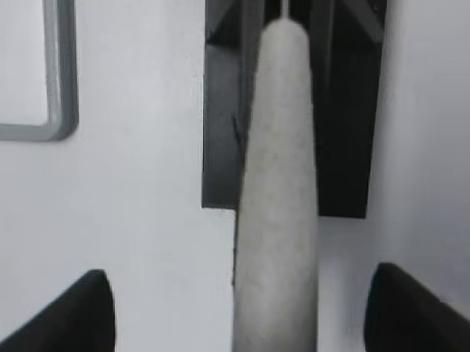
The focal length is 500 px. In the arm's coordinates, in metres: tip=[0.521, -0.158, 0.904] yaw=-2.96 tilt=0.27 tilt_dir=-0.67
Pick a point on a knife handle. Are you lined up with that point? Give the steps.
Knife handle: pixel (275, 222)
Spot straight below the gripper: (283, 199)
Error right in the image ≈ 0.010 m
Error up in the image ≈ 0.027 m (as if seen from straight overhead; perspective puts the point's pixel below the landing spot)
Image right, in the arm's axes = (cos(yaw), sin(yaw)) = (cos(-2.96), sin(-2.96)) = (-0.984, -0.181)
Image up, in the arm's axes = (-sin(yaw), cos(yaw)) = (0.181, -0.984)
Move = error right × image right + error up × image up = 0.010 × (-0.984, -0.181) + 0.027 × (0.181, -0.984) = (-0.005, -0.028) m
Target = tip + move = (0.521, -0.158) + (-0.005, -0.028) = (0.516, -0.186) m
Length of the move = √((-0.005)² + (-0.028)²) = 0.028 m
Lined up (within 0.02 m)? 0.028 ≥ 0.02, so no
